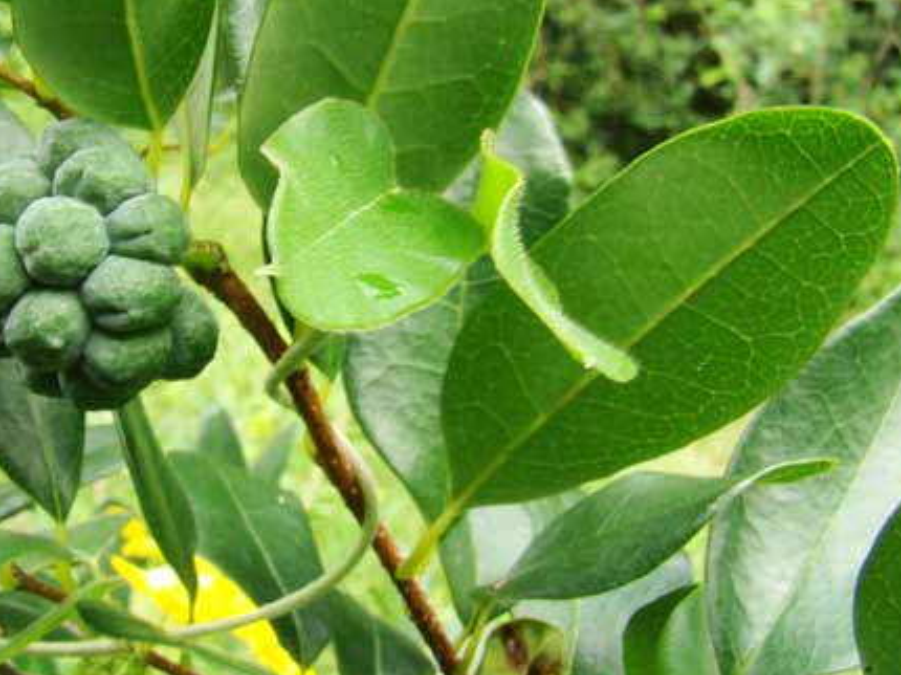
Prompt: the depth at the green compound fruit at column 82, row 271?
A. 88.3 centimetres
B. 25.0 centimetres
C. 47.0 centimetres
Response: B

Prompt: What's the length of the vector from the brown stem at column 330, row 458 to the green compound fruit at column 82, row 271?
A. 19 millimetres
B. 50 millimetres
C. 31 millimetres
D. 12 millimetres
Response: B

